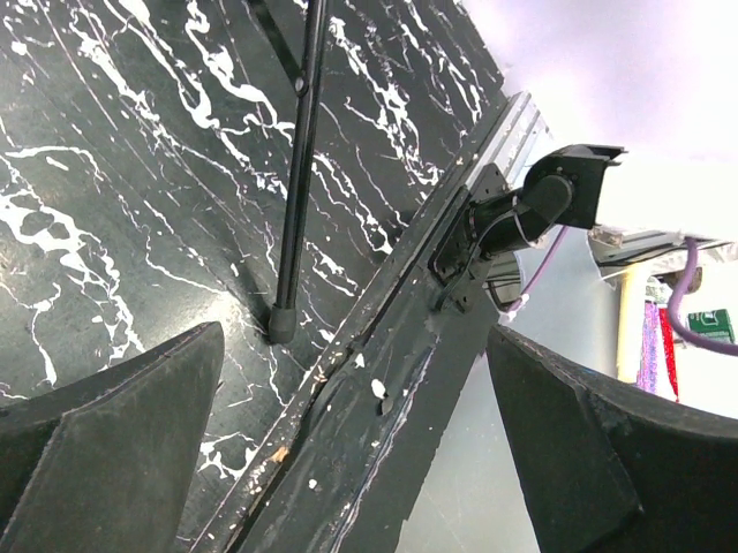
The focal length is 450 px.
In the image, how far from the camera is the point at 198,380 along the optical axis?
0.128 meters

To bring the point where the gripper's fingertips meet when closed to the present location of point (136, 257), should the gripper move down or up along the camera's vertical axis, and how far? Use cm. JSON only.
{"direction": "up", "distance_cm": 3.1}

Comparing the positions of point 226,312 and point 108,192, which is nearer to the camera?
point 108,192

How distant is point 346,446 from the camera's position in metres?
0.339

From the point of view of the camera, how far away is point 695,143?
0.623m

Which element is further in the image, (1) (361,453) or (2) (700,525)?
(1) (361,453)

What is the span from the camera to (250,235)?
0.314 meters

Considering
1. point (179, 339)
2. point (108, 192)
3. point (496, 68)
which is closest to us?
point (179, 339)

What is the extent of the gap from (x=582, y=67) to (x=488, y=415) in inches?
19.13

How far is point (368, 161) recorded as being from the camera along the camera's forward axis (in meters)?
0.408

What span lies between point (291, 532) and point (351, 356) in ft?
0.426

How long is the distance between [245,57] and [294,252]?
0.168m

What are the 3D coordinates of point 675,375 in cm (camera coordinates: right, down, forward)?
(54.8, 16.5, 77.8)

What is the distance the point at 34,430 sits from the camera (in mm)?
63

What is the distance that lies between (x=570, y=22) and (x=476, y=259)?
35.6 cm

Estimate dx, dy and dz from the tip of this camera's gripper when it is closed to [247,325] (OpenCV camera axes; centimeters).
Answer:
(-7.3, 1.2, 15.1)

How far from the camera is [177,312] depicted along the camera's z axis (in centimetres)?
27.1

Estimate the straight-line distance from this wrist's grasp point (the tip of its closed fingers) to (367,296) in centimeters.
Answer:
23.0

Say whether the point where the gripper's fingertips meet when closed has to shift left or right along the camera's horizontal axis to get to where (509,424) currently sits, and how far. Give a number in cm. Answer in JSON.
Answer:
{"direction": "right", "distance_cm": 4.4}

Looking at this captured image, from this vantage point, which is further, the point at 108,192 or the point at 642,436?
the point at 108,192

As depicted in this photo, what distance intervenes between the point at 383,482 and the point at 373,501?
17 mm

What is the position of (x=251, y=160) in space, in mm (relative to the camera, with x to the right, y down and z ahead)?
(-79, -86, 326)

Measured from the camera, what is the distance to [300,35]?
381 millimetres

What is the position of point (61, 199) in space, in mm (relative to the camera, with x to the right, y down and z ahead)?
(-161, -43, 241)

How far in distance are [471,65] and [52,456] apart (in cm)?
61.4

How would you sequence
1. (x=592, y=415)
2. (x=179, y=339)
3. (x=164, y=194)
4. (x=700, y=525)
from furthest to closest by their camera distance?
(x=164, y=194), (x=179, y=339), (x=592, y=415), (x=700, y=525)

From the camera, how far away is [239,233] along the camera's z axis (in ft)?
1.014
